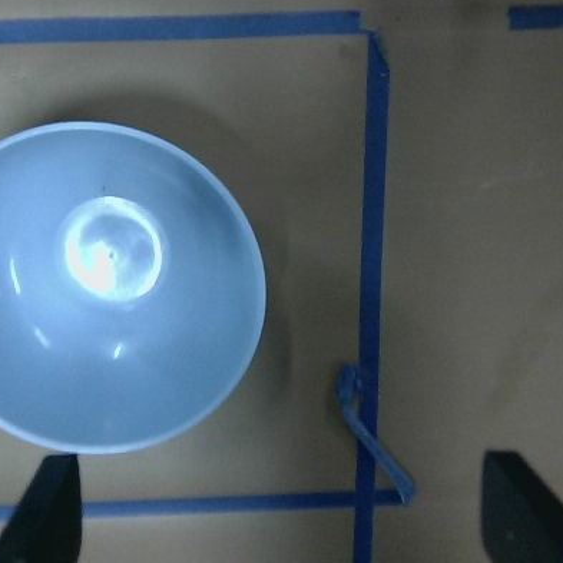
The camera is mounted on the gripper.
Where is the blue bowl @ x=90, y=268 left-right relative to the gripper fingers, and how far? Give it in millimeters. 79 to the left
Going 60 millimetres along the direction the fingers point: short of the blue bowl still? Yep.
